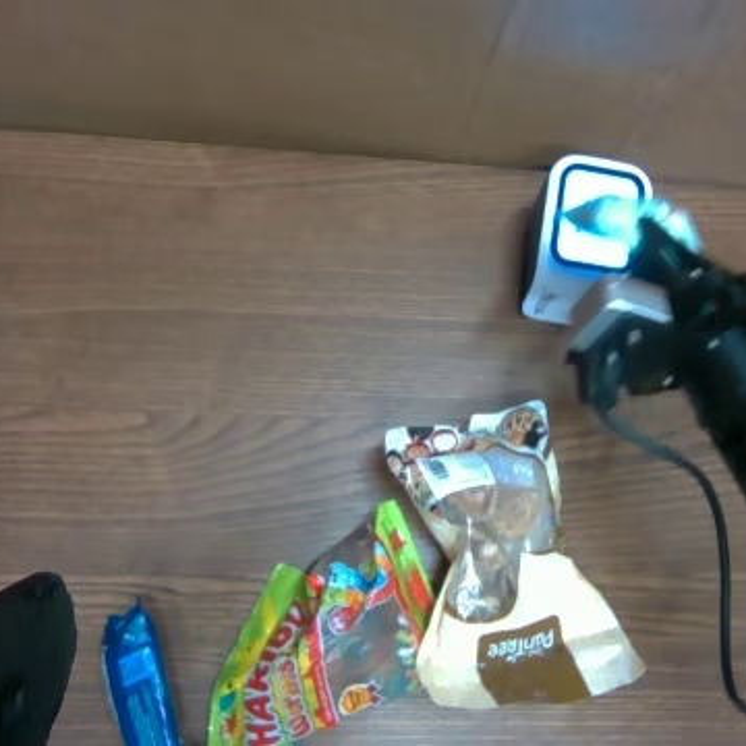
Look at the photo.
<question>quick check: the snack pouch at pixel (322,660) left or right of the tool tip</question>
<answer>Left</answer>
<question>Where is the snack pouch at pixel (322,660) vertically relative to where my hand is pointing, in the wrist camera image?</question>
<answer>Down by 11.4 inches</answer>
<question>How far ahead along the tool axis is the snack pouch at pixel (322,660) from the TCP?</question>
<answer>9.6 inches</answer>
